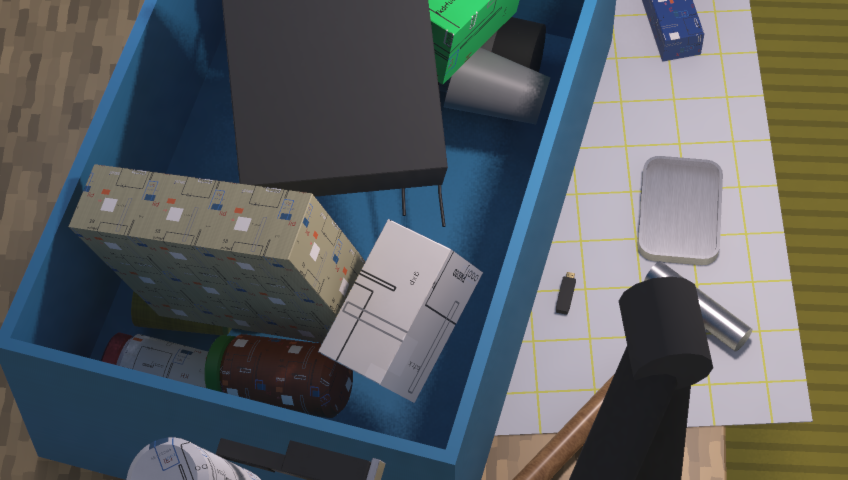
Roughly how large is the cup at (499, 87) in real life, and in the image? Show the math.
True span ≈ 9.0 cm
Edges: (453, 74), (543, 100)
Apparent span = √((543 − 453)² + (100 − 74)²) = 94 px
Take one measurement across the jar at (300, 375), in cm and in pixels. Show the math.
True span ≈ 13.1 cm
Edges: (208, 352), (351, 388)
Apparent span = √((351 − 208)² + (388 − 352)²) = 147 px
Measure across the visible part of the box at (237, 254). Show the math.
True span ≈ 24.9 cm
Edges: (69, 226), (357, 275)
Apparent span = √((357 − 69)² + (275 − 226)²) = 292 px
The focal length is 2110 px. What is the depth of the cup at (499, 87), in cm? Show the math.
Depth = focal length × true span / apparent span = 2110 × 9.0 / 94 = 202.0 cm
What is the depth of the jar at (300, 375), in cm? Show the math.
Depth = focal length × true span / apparent span = 2110 × 13.1 / 147 = 188.0 cm
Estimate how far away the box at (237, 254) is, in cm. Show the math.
Depth = focal length × true span / apparent span = 2110 × 24.9 / 292 = 179.9 cm
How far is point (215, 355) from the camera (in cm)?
186.2
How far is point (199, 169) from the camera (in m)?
2.106
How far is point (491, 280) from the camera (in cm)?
203.7
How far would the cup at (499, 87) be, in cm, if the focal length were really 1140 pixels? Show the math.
Depth = focal length × true span / apparent span = 1140 × 9.0 / 94 = 109.1 cm
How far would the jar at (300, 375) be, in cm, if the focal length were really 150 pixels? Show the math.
Depth = focal length × true span / apparent span = 150 × 13.1 / 147 = 13.4 cm
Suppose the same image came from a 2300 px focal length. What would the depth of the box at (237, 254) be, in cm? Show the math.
Depth = focal length × true span / apparent span = 2300 × 24.9 / 292 = 196.1 cm
